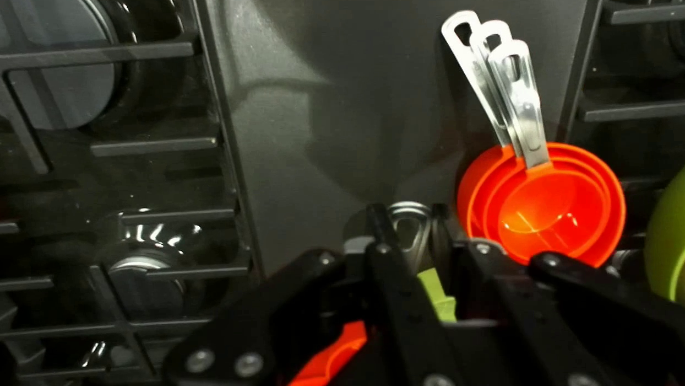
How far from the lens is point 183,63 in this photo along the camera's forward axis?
0.307 metres

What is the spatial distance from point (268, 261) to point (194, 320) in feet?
0.298

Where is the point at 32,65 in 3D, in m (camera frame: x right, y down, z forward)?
(-0.181, -0.075, 0.234)

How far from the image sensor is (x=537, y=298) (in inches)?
3.83

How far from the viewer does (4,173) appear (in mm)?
352

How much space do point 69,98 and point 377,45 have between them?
215 mm

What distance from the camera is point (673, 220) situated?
0.246m

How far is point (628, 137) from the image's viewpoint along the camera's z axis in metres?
0.351

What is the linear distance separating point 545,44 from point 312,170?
0.166 metres

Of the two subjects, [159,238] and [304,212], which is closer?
[304,212]

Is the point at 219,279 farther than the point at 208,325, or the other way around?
the point at 219,279

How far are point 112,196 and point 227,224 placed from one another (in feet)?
0.347

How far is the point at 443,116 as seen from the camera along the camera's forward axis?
0.266m

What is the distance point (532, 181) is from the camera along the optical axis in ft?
0.801

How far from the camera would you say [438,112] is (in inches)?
10.43

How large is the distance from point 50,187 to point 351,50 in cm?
30.4

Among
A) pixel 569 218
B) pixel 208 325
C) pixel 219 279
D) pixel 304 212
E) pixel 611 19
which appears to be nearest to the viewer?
pixel 208 325

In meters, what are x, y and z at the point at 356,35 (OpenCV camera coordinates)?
(0.008, -0.093, 0.238)

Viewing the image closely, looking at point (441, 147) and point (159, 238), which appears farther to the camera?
point (159, 238)

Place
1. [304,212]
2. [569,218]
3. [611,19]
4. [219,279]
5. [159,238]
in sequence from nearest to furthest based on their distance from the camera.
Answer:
1. [611,19]
2. [569,218]
3. [304,212]
4. [159,238]
5. [219,279]

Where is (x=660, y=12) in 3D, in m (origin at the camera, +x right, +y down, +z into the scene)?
(0.179, -0.102, 0.228)

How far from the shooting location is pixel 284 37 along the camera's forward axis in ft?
0.779

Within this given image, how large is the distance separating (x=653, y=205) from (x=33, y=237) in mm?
543
